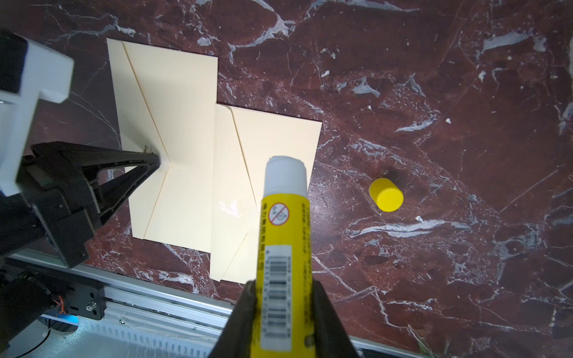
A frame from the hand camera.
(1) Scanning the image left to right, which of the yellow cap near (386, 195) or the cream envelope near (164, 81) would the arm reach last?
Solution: the yellow cap
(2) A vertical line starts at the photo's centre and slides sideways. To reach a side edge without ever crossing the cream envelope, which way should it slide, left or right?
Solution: right
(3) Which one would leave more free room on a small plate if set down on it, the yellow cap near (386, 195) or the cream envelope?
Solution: the yellow cap
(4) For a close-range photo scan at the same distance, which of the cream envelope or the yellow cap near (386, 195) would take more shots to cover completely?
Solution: the cream envelope
